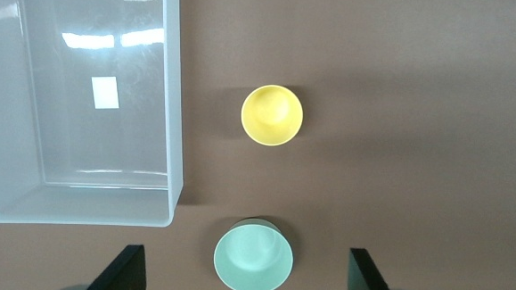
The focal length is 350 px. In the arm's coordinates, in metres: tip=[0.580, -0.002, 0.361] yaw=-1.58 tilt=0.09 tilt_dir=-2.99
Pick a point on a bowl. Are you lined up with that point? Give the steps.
Bowl: at (253, 257)
Spot straight below the gripper: (258, 134)
Error right in the image ≈ -0.014 m
Error up in the image ≈ -0.206 m
Image right, in the arm's axes = (cos(yaw), sin(yaw)) = (cos(-1.58), sin(-1.58)) = (-0.009, -1.000)
Image up, in the arm's axes = (-sin(yaw), cos(yaw)) = (1.000, -0.009)
Move = error right × image right + error up × image up = -0.014 × (-0.009, -1.000) + (-0.206) × (1.000, -0.009) = (-0.206, 0.016) m
Goal = tip + move = (0.580, -0.002) + (-0.206, 0.016) = (0.374, 0.014) m
Distance to move = √((-0.206)² + 0.016²) = 0.207 m
Lined up (within 0.02 m)? 0.207 ≥ 0.02, so no
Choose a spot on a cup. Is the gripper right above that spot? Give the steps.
Cup: at (270, 114)
Spot straight below the gripper: (258, 134)
Error right in the image ≈ 0.018 m
Error up in the image ≈ 0.031 m
Image right, in the arm's axes = (cos(yaw), sin(yaw)) = (cos(-1.58), sin(-1.58)) = (-0.009, -1.000)
Image up, in the arm's axes = (-sin(yaw), cos(yaw)) = (1.000, -0.009)
Move = error right × image right + error up × image up = 0.018 × (-0.009, -1.000) + 0.031 × (1.000, -0.009) = (0.031, -0.018) m
Goal = tip + move = (0.580, -0.002) + (0.031, -0.018) = (0.611, -0.020) m
Distance to move = √(0.031² + (-0.018)²) = 0.036 m
Lined up (within 0.02 m)? 0.036 ≥ 0.02, so no
